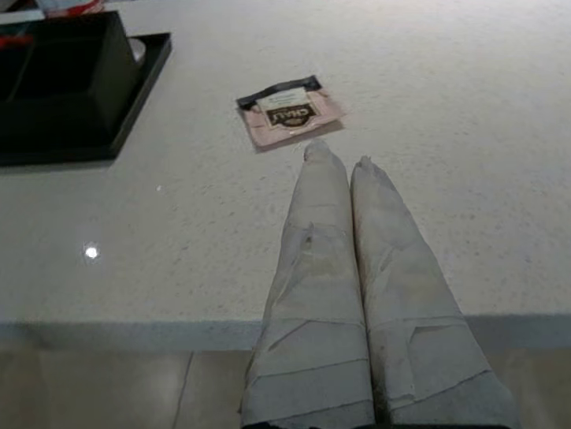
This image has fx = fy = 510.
From the lens, the flat black rectangular tray @ (145,76) is about 23.1 inches away.
From the off-white speckled stone bench @ (507,162) to the point at (224,244) it is 9.5 inches.
Looking at the point at (149,285) and the small flat pale-pink sachet @ (287,112), the camera sits closer to the point at (149,285).
Measured from the camera, the closer of the point at (16,195) and the off-white speckled stone bench @ (507,162) is the off-white speckled stone bench @ (507,162).
The distance separating the point at (548,138) and the flat black rectangular tray @ (145,76) is roughly 16.8 inches.
The estimated depth of the point at (548,138) from the camera is 16.9 inches.
The distance between the lens and the point at (507,104) is 18.6 inches.
